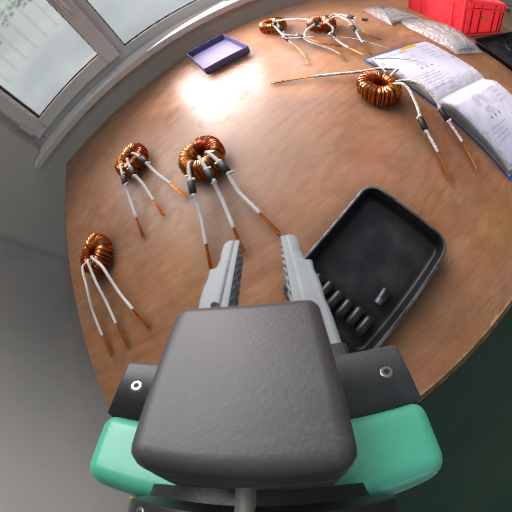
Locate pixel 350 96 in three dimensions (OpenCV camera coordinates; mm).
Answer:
(204, -344, 421)

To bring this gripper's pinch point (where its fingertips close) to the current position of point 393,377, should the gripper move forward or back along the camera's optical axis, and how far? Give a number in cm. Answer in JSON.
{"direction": "back", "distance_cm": 11.9}

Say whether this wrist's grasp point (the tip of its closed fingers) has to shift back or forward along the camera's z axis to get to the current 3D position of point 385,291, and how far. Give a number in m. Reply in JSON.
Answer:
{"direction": "forward", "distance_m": 0.128}

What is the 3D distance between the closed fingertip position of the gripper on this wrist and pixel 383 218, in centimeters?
25.9

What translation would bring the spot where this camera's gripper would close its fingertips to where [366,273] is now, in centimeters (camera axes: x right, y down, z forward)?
(15.4, 3.0, 15.5)

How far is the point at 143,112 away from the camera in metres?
0.650

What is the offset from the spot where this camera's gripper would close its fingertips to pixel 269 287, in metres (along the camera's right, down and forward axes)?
(0.017, 0.053, 0.197)

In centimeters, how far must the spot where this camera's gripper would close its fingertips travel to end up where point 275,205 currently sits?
24.7

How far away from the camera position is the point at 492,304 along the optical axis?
9.60 inches

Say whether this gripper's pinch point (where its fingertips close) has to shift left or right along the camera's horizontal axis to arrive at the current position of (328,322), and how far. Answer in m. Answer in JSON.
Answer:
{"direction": "right", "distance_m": 0.023}

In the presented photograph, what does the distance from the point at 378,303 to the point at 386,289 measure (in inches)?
0.87

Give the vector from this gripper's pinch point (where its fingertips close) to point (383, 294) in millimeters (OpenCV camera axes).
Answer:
(168, 57, 128)

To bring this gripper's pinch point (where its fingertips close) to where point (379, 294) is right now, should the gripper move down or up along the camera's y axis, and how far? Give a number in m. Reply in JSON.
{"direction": "down", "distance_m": 0.057}

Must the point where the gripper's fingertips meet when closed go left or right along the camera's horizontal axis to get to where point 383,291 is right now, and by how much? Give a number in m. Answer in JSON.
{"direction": "right", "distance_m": 0.169}

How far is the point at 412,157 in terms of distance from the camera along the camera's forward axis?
0.346 metres

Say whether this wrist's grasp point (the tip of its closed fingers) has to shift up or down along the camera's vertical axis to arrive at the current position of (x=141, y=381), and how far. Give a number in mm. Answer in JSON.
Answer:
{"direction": "down", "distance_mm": 41}

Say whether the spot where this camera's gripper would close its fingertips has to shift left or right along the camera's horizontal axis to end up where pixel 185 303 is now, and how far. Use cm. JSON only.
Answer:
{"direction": "left", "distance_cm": 12.5}

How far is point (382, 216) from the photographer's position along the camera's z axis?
0.337 m
